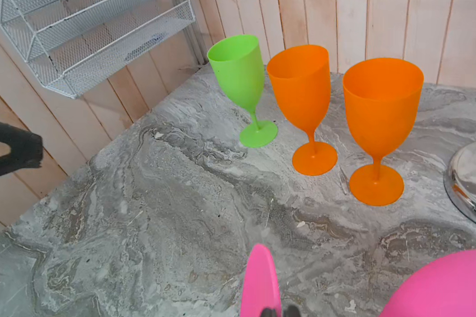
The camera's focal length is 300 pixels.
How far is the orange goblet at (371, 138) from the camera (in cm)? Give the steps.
True span ≈ 18.4 cm
Edges: (360, 201), (387, 58)
Apparent span = √((387 − 360)² + (201 − 58)²) = 146 px
Distance from the camera = focal length × true span ÷ apparent span = 300 × 18.4 ÷ 146 = 37.8 cm
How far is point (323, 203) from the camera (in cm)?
43.5
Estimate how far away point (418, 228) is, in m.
0.378
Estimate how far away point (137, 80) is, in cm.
76.8
